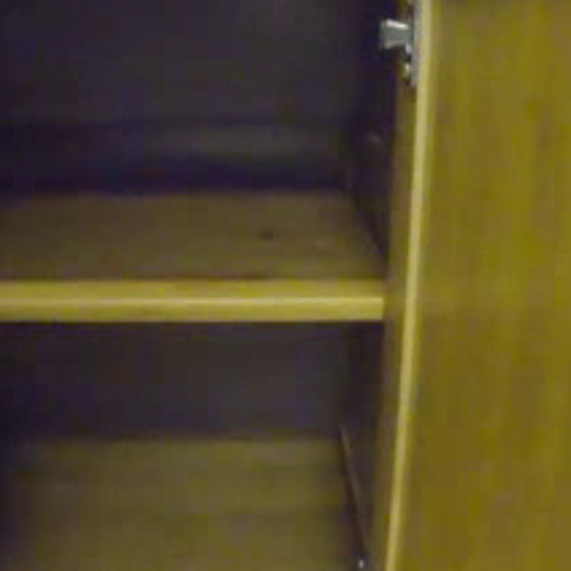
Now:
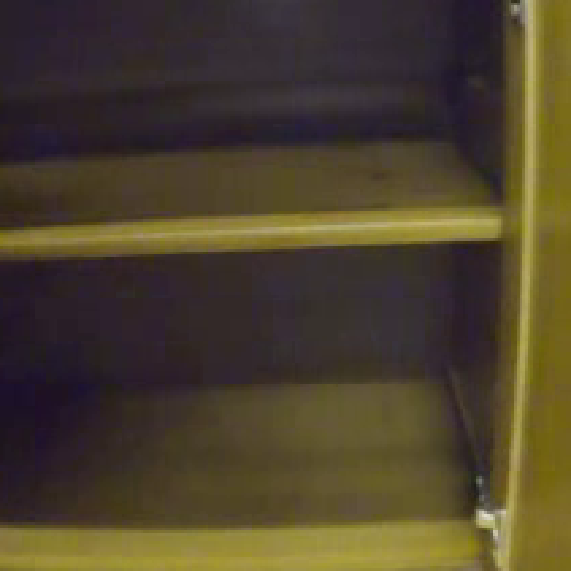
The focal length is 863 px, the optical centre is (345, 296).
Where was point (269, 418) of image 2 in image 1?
[148, 479]
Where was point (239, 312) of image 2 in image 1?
[123, 364]
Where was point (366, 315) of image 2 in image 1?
[256, 372]
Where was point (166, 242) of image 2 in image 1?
[16, 310]
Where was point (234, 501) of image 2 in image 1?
out of view
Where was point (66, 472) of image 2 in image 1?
out of view
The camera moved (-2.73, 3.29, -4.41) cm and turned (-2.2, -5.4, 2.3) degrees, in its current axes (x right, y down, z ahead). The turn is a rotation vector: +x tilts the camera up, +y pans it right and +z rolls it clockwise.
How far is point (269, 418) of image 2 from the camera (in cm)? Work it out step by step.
In image 1: (148, 479)
Lens distortion: too large to triangulate
Depth by eye ≈ 83.4 cm
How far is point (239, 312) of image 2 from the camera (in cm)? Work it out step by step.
In image 1: (123, 364)
Lens distortion: too large to triangulate
Depth by eye ≈ 90.4 cm
